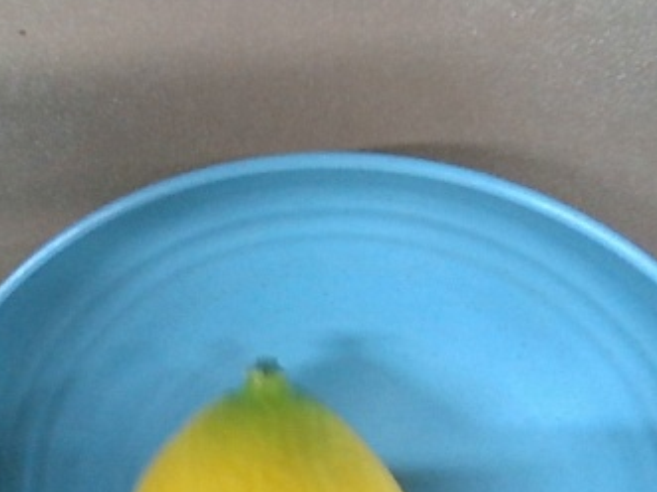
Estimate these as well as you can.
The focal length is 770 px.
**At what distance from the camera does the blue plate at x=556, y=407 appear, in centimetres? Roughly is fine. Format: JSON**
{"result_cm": 17}

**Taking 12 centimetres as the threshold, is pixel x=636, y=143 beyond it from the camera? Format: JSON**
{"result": true}

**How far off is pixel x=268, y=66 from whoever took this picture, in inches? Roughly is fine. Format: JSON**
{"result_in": 7}

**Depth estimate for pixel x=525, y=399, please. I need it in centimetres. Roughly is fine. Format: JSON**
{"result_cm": 17}

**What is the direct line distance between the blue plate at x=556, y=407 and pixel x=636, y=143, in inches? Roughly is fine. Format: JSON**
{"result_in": 2}

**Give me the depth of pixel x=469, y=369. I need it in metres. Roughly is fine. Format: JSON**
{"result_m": 0.17}

